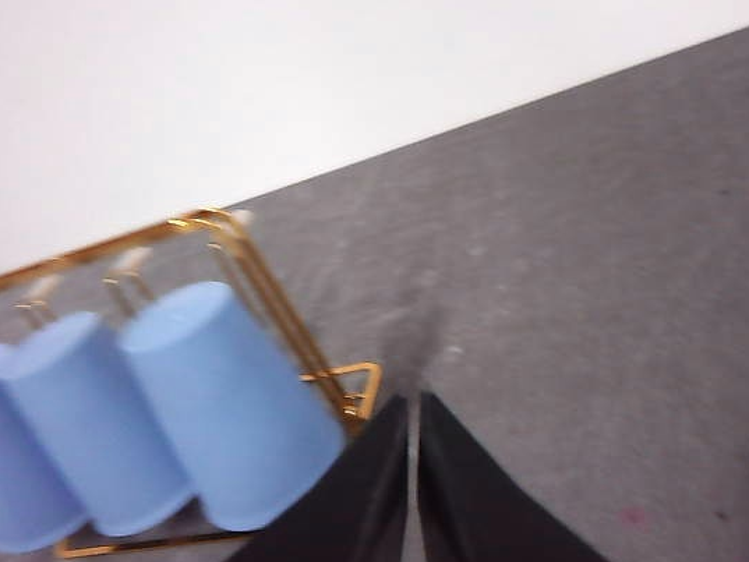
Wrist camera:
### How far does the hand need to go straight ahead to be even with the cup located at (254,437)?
about 15.1 centimetres

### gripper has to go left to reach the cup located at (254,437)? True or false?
true

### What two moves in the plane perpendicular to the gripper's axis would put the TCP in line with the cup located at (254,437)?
left 7.6 centimetres, down 11.7 centimetres

